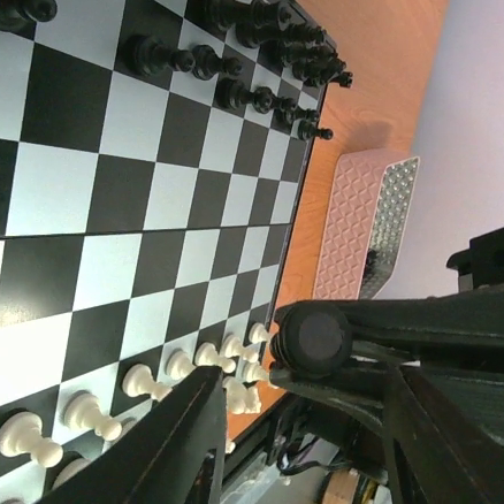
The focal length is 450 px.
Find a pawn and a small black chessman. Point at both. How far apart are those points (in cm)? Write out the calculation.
Pawn: at (20, 437), depth ≈ 16.5 cm
Small black chessman: at (7, 4), depth ≈ 12.2 cm
Difference across the image ≈ 14.1 cm
Depth difference = 16.5 - 12.2 = 4.3 cm
Distance = √(difference across the image² + depth difference²) = √(14.1² + 4.3²) = 14.7 cm
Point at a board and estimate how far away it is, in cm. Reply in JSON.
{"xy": [114, 211], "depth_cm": 18.7}
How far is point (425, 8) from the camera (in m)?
0.591
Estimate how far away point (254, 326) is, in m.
0.339
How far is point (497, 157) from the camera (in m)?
0.748
